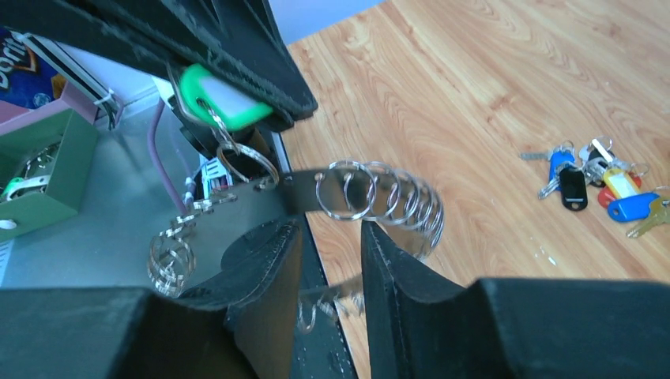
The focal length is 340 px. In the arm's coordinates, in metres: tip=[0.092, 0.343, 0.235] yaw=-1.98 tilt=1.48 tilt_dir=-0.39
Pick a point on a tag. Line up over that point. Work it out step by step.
Tag: pixel (216, 95)
Going straight down, the gripper lands at: (387, 331)
Error right in the picture: about -0.009 m
Error up in the picture: about 0.009 m
Picture right, in the arm's axes = (cos(yaw), sin(yaw)) = (cos(-1.98), sin(-1.98)) = (-0.398, -0.917)
Picture up, in the arm's axes = (-sin(yaw), cos(yaw)) = (0.917, -0.398)
Move = error right * picture right + error up * picture up = -0.009 * (-0.398, -0.917) + 0.009 * (0.917, -0.398) = (0.012, 0.005) m
Target = tip + move = (0.092, 0.343) + (0.012, 0.005) = (0.104, 0.348) m
Length of the move = sqrt(0.012^2 + 0.005^2) = 0.013 m
Already lined up (within 0.02 m)? 0.013 < 0.02, so yes
